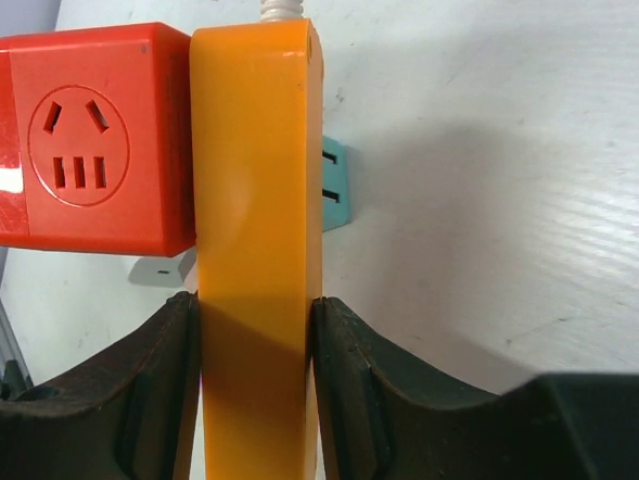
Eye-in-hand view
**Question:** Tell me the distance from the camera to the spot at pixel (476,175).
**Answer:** 17.5 cm.

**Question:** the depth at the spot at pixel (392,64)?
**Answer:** 20.9 cm.

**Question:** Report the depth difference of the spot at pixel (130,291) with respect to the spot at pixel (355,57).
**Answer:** 13.3 cm.

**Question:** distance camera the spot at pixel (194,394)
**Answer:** 12.5 cm.

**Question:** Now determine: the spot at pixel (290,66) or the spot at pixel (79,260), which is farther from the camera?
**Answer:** The spot at pixel (79,260).

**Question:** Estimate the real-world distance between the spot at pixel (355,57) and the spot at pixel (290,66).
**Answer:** 12.4 cm.

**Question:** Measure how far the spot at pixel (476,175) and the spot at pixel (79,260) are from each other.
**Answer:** 40.1 cm.

